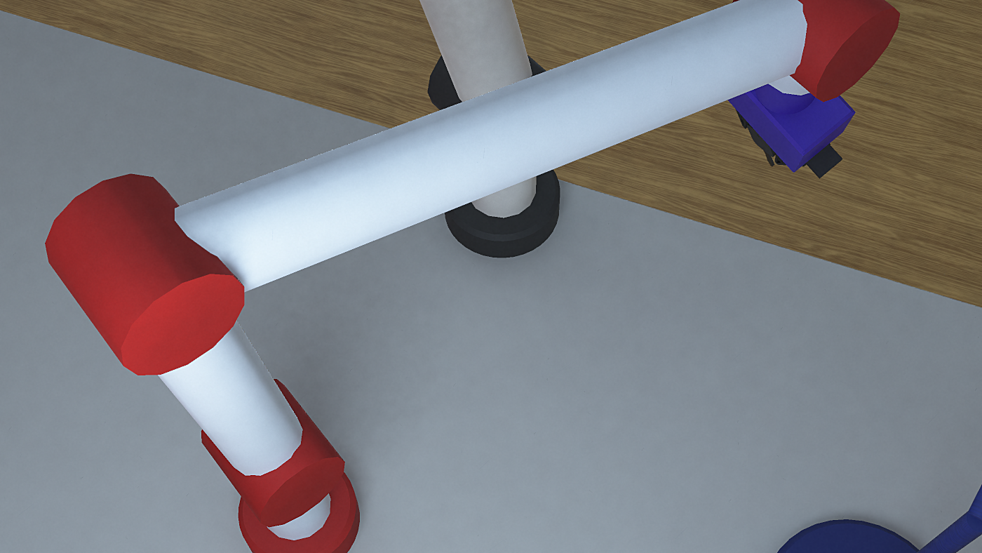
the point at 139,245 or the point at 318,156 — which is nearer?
the point at 139,245

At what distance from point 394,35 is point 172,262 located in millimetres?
1614

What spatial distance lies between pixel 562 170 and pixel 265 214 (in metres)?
1.413

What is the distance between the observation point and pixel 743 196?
196.7 centimetres

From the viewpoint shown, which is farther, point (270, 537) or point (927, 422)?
point (927, 422)

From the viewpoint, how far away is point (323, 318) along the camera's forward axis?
1052 mm

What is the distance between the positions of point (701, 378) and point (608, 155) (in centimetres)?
102.8

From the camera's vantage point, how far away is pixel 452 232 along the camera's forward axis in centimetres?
108.3

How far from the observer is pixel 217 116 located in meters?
1.160

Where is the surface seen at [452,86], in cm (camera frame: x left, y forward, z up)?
(2.9, 94.4, 14.2)

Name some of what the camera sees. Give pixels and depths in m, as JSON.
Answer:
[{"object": "key", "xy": [762, 144], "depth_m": 1.029}]

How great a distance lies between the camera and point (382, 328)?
104.6cm

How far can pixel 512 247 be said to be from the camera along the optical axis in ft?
3.480

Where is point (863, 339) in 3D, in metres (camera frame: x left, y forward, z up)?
(-0.305, 1.035, -0.051)

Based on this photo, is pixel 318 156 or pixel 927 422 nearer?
pixel 318 156

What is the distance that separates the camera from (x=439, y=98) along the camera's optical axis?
960 mm

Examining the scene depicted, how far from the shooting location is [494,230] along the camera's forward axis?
1.052 m

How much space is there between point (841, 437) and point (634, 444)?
163 mm
